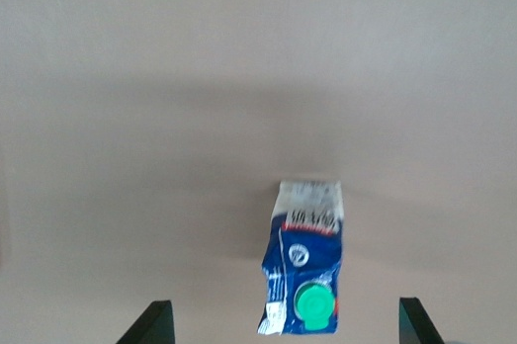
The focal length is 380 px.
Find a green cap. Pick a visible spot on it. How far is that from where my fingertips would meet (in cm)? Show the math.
Where the fingertips would meet: at (286, 304), depth: about 16.4 cm
Green cap: at (314, 301), depth: about 30.3 cm
Ahead = object depth - fingertip depth = 30.3 - 16.4 = 13.9 cm
Right of the fingertips: about 1.3 cm
Down from the fingertips: about 4.8 cm
Total distance = sqrt(ahead^2 + right^2 + down^2) = sqrt(13.9^2 + 1.3^2 + 4.8^2) = 14.8 cm
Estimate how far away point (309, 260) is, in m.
0.313
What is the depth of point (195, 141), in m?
0.477
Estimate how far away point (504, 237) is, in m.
0.503
